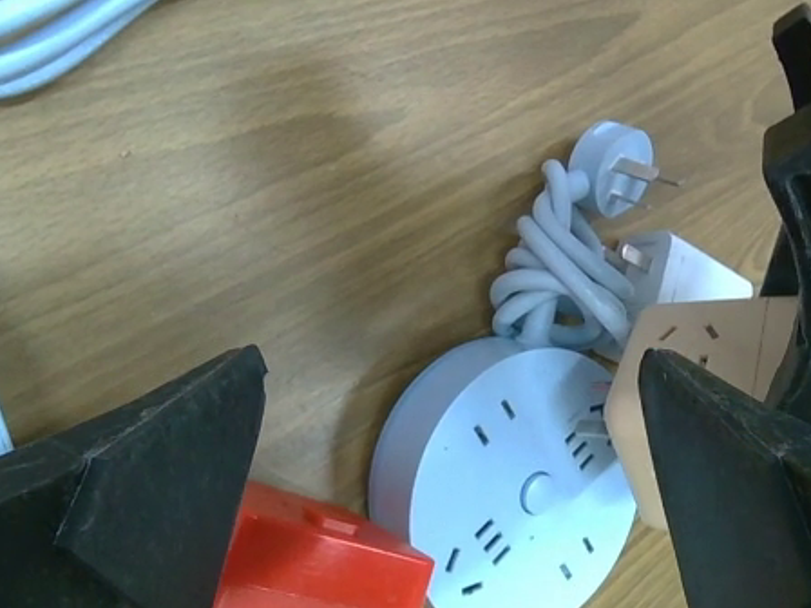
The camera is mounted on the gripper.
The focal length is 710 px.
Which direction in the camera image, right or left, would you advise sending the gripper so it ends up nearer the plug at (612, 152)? right
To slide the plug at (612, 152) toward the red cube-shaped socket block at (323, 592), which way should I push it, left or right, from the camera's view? left
